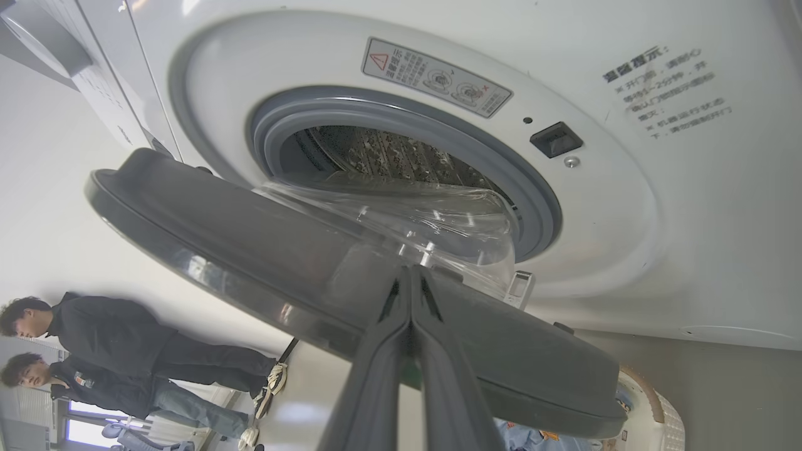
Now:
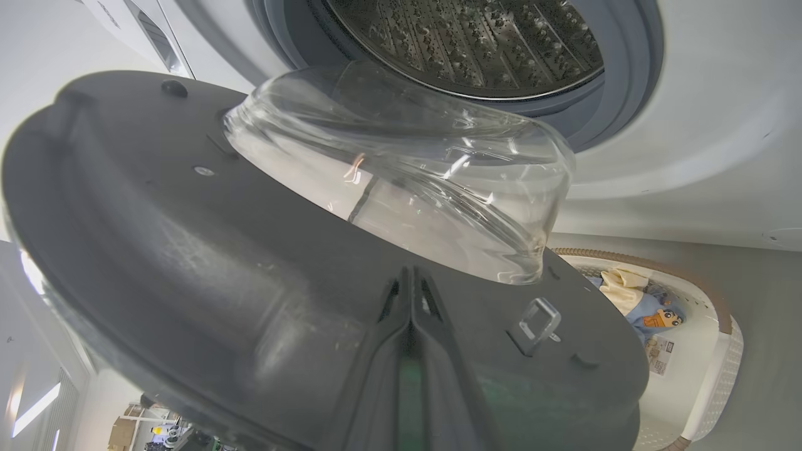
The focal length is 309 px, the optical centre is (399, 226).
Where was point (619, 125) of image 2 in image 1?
[544, 246]
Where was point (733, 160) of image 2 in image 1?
[632, 276]
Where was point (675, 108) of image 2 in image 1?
[579, 240]
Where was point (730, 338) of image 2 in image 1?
[665, 426]
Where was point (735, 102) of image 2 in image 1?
[618, 240]
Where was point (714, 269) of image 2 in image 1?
[651, 358]
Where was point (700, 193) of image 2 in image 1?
[618, 297]
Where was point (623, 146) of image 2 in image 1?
[552, 259]
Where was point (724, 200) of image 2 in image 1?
[638, 303]
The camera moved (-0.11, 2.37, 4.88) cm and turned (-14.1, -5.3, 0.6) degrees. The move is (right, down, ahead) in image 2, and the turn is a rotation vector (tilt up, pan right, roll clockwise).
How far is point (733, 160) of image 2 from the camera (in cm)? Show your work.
In image 1: (632, 276)
Lens distortion: too large to triangulate
Estimated depth ≈ 20.2 cm
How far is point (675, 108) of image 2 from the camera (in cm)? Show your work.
In image 1: (579, 240)
Lens distortion: too large to triangulate
Estimated depth ≈ 18.8 cm
